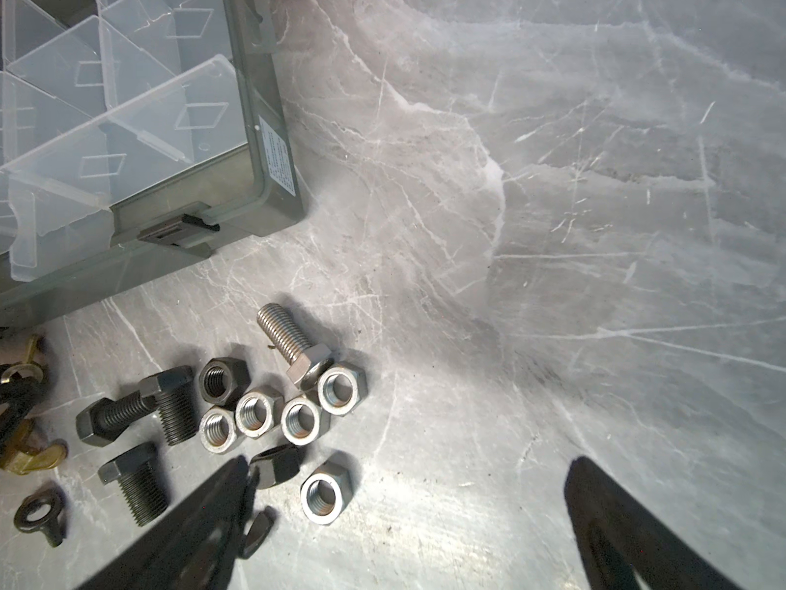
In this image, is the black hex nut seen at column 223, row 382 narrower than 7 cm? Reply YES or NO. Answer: YES
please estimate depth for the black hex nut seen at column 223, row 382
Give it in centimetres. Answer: 20.2
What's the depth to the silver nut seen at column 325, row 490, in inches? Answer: 7.1
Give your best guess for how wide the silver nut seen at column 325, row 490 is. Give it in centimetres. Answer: 2.4
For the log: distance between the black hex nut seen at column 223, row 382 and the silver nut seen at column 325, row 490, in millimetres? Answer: 86
